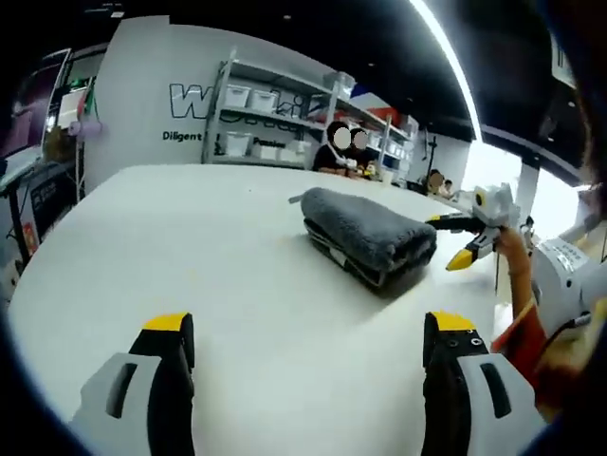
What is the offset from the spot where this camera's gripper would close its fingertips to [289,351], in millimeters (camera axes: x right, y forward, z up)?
(-10, 3, -40)

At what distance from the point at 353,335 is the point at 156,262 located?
216mm

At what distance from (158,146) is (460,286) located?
9.312ft

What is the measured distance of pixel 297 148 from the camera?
2516 millimetres

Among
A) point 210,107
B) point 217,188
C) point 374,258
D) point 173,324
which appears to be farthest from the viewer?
point 210,107

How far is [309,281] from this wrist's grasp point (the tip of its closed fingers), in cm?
9.0

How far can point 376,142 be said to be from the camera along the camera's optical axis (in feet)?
11.431

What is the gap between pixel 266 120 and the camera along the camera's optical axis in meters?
2.601

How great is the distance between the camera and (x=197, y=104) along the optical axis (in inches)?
76.16

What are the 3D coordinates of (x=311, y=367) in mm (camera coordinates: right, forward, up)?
(3, 118, -98)

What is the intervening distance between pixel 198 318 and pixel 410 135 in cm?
558.7

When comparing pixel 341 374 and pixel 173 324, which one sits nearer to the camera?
pixel 173 324

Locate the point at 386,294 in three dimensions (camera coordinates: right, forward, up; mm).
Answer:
(93, 214, -77)

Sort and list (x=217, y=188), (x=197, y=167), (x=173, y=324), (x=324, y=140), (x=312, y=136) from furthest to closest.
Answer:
(x=312, y=136) → (x=324, y=140) → (x=197, y=167) → (x=217, y=188) → (x=173, y=324)

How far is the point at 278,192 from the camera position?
1.872ft

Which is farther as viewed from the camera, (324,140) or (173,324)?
(324,140)

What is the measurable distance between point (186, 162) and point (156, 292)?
103.33 inches

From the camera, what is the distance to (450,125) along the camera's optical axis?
4090mm

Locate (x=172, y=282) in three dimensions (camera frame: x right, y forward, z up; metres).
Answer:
(-0.133, 0.160, -0.054)

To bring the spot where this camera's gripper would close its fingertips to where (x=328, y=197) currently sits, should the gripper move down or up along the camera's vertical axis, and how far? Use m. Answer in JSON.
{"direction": "up", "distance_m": 0.094}

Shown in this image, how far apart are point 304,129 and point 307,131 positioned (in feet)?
0.200

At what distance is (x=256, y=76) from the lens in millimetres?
2025

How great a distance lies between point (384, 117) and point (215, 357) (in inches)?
208.03

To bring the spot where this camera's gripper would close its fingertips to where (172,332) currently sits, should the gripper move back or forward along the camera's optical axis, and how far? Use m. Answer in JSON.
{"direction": "back", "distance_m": 0.052}

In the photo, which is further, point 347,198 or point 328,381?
point 347,198

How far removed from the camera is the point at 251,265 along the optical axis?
221 mm

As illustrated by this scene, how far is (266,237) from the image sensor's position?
29.5cm
